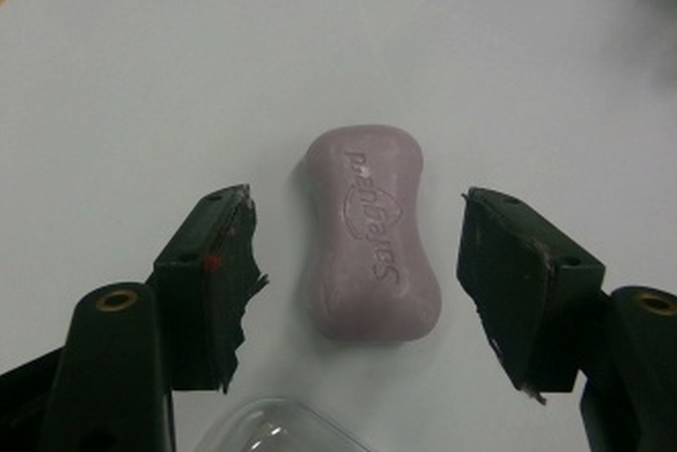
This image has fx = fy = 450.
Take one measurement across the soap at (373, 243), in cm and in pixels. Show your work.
Real size ≈ 8.8 cm
Endpoints: (371, 125), (375, 342)
Apparent size = √((375 − 371)² + (342 − 125)²) = 217 px
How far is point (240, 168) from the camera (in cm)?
22.1
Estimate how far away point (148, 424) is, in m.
0.05
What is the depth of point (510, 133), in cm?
21.5
